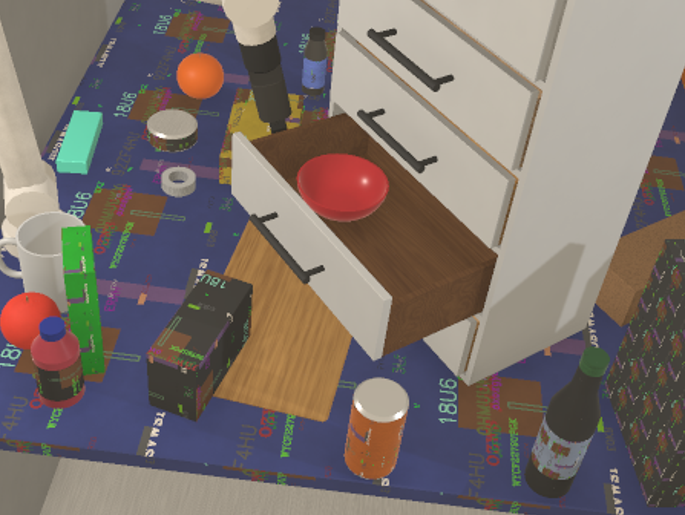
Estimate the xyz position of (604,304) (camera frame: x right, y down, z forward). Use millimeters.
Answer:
(394, 70, 1451)

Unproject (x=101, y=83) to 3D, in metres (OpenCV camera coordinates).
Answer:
(-0.441, -0.319, 1.775)

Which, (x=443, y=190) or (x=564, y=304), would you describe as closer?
(x=443, y=190)

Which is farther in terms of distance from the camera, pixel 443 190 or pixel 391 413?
pixel 443 190

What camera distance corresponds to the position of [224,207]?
1.551m

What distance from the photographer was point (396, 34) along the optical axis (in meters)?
1.180

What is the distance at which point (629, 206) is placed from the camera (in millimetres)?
1261

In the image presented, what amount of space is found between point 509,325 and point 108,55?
3.264 feet

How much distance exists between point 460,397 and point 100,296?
1.728 ft

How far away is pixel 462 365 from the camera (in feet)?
4.289

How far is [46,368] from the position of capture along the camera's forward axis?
118.3cm

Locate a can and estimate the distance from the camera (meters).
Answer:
(172, 131), 1.630 meters

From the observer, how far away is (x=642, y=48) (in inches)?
41.24

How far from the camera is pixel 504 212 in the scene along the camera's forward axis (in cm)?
112.6

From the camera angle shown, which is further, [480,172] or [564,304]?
[564,304]

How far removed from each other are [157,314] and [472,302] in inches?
17.75

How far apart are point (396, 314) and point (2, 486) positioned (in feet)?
2.845

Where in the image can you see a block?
[80, 141]

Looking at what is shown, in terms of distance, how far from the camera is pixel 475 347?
1.276 metres

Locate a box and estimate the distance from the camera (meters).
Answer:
(199, 345), 1.199 meters
